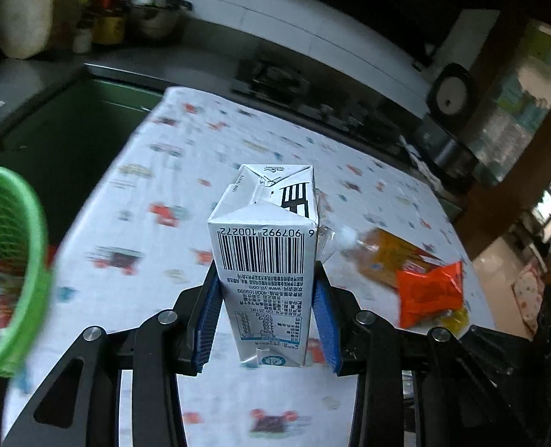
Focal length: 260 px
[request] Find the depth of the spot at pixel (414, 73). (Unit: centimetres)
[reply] The depth is 102.9 centimetres.
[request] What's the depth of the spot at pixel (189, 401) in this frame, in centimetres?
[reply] The depth is 17.1 centimetres.
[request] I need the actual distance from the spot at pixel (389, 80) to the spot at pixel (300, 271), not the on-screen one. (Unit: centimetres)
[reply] Approximately 132.8 centimetres.
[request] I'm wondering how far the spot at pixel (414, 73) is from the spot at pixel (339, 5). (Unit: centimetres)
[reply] About 53.1 centimetres, straight-line.
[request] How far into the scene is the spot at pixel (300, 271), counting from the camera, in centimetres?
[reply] It's 10.0 centimetres away.
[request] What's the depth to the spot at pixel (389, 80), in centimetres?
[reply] 106.4 centimetres, roughly.
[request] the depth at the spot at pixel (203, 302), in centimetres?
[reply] Depth: 8.7 centimetres.
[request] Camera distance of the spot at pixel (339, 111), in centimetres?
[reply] About 86.7 centimetres from the camera.
